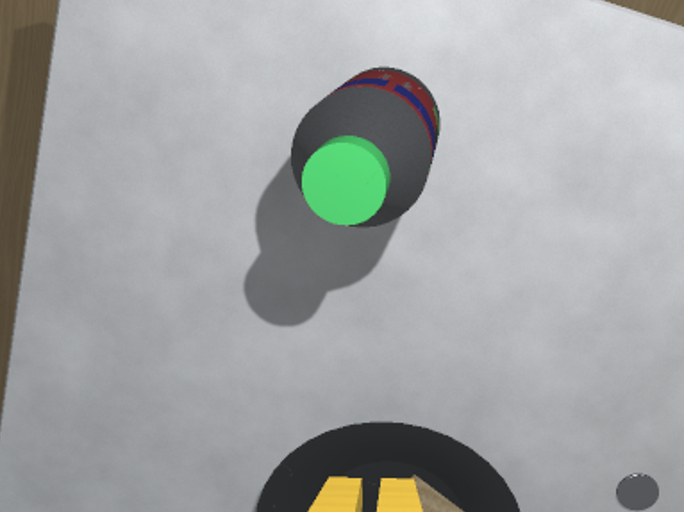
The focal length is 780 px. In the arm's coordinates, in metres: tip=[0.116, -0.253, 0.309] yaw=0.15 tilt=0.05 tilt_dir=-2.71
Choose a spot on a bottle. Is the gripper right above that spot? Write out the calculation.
Bottle: pixel (367, 148)
Going straight down, the gripper lands at: (442, 157)
Offset right in the picture ≈ -0.022 m
Offset up in the picture ≈ 0.030 m
Picture right, in the arm's axes = (cos(yaw), sin(yaw)) = (cos(0.15), sin(0.15)) = (0.989, 0.149)
Picture up, in the arm's axes = (-sin(yaw), cos(yaw)) = (-0.149, 0.989)
Move = offset right * picture right + offset up * picture up = -0.022 * (0.989, 0.149) + 0.030 * (-0.149, 0.989) = (-0.026, 0.026) m
Target = tip + move = (0.116, -0.253) + (-0.026, 0.026) = (0.090, -0.227) m
Distance to move = sqrt((-0.026)^2 + 0.026^2) = 0.037 m
Lined up (within 0.02 m)? 0.037 >= 0.02, so no
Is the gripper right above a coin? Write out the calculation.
Coin: pixel (638, 491)
Going straight down, the gripper lands at: (442, 157)
Offset right in the picture ≈ 0.117 m
Offset up in the picture ≈ -0.195 m
Picture right, in the arm's axes = (cos(yaw), sin(yaw)) = (cos(0.15), sin(0.15)) = (0.989, 0.149)
Picture up, in the arm's axes = (-sin(yaw), cos(yaw)) = (-0.149, 0.989)
Move = offset right * picture right + offset up * picture up = 0.117 * (0.989, 0.149) + (-0.195) * (-0.149, 0.989) = (0.145, -0.175) m
Target = tip + move = (0.116, -0.253) + (0.145, -0.175) = (0.261, -0.428) m
Distance to move = sqrt(0.145^2 + (-0.175)^2) = 0.227 m
Lined up (within 0.02 m)? 0.227 >= 0.02, so no
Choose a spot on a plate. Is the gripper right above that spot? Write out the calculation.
Plate: pixel (397, 459)
Going straight down, the gripper lands at: (442, 157)
Offset right in the picture ≈ -0.024 m
Offset up in the picture ≈ -0.178 m
Picture right, in the arm's axes = (cos(yaw), sin(yaw)) = (cos(0.15), sin(0.15)) = (0.989, 0.149)
Picture up, in the arm's axes = (-sin(yaw), cos(yaw)) = (-0.149, 0.989)
Move = offset right * picture right + offset up * picture up = -0.024 * (0.989, 0.149) + (-0.178) * (-0.149, 0.989) = (0.003, -0.180) m
Target = tip + move = (0.116, -0.253) + (0.003, -0.180) = (0.119, -0.433) m
Distance to move = sqrt(0.003^2 + (-0.180)^2) = 0.180 m
Lined up (within 0.02 m)? 0.180 >= 0.02, so no
